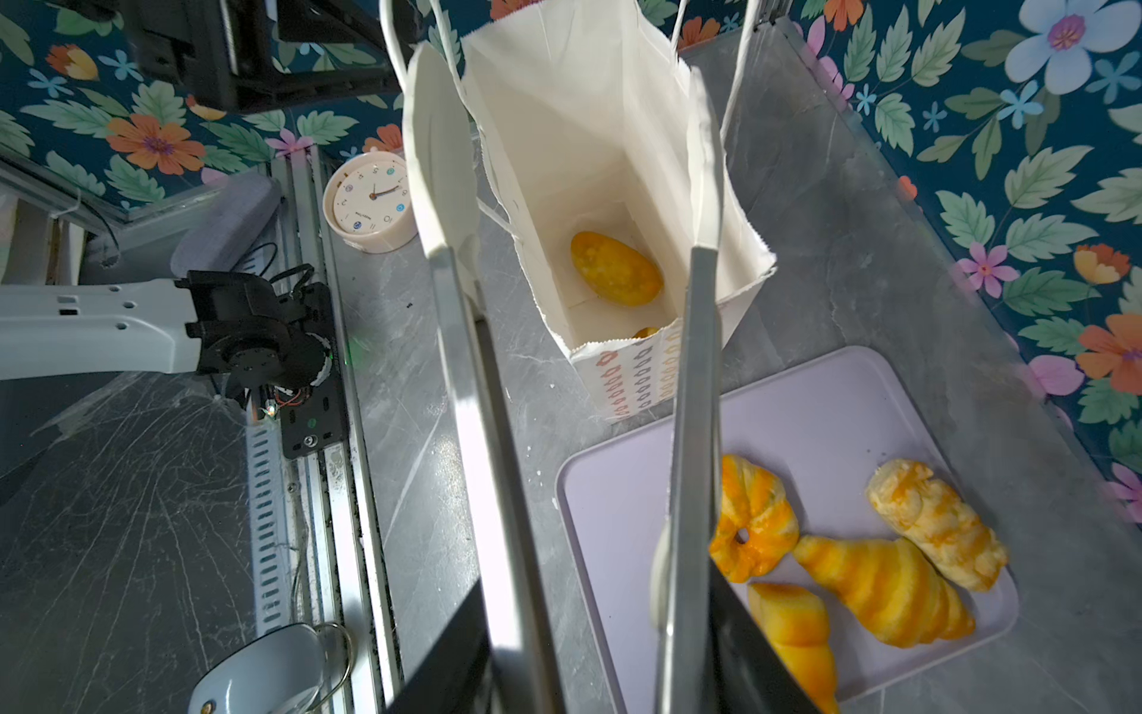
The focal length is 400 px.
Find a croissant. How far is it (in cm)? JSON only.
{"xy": [878, 576], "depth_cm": 35.0}
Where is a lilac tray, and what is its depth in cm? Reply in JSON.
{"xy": [822, 420], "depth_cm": 43.1}
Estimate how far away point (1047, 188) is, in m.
0.385
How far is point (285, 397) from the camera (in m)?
0.471
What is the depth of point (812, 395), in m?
0.439
